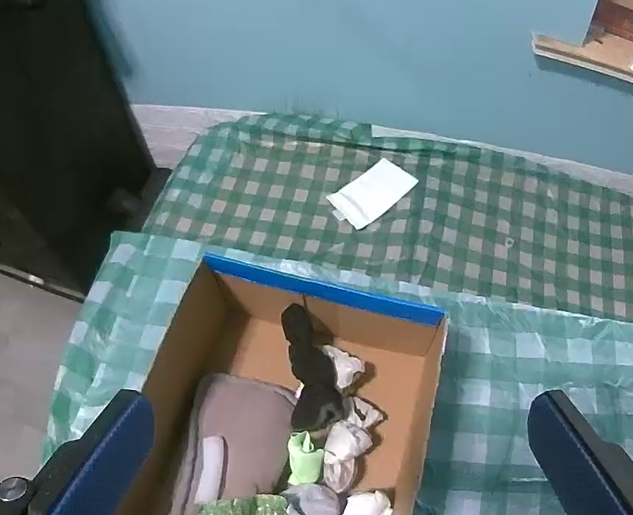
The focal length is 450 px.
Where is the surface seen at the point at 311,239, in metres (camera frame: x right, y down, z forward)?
(-0.011, -0.038, 0.948)

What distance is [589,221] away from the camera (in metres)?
0.912

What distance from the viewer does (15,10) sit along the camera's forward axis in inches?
25.28

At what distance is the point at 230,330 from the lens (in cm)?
47.1

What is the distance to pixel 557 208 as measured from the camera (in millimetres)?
938

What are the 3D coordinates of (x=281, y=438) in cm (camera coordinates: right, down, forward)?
(-3.3, 16.2, 38.0)

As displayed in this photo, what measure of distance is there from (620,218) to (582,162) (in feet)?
0.543

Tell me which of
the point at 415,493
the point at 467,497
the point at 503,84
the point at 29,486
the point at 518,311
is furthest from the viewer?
the point at 503,84

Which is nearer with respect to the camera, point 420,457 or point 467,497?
point 420,457

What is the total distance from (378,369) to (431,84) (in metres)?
0.686

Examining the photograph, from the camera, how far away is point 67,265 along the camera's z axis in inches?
40.76

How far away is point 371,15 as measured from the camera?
0.787 metres

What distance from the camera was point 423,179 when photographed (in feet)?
3.234

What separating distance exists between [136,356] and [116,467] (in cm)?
40.9

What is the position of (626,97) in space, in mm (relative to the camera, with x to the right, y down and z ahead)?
(649, -341, 742)

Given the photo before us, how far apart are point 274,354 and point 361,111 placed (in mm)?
724

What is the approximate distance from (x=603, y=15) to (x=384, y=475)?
94.1 centimetres

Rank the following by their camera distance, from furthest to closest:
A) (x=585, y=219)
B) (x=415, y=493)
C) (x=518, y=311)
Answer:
1. (x=585, y=219)
2. (x=518, y=311)
3. (x=415, y=493)

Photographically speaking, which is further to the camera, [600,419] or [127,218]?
[127,218]

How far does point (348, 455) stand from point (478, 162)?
2.712 ft

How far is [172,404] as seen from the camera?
0.383 meters

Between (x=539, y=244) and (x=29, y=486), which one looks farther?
(x=539, y=244)

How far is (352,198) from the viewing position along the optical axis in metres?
0.989
